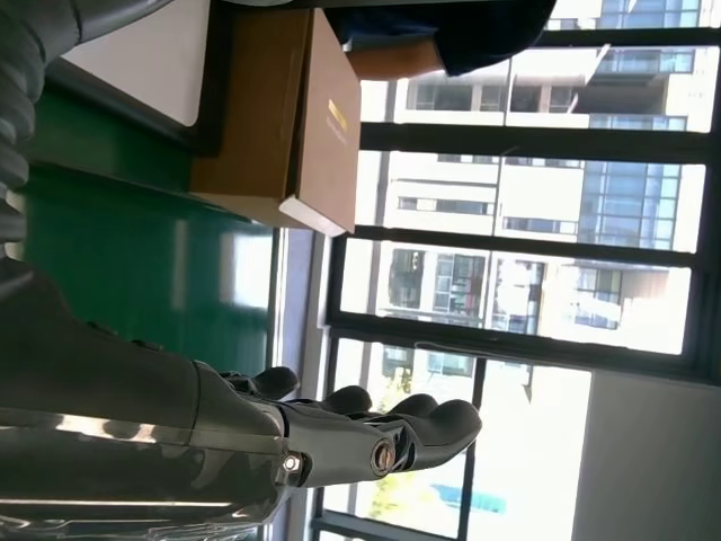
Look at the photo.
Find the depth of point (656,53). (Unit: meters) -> 1.95
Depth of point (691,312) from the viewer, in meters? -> 1.86
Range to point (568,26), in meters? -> 2.05
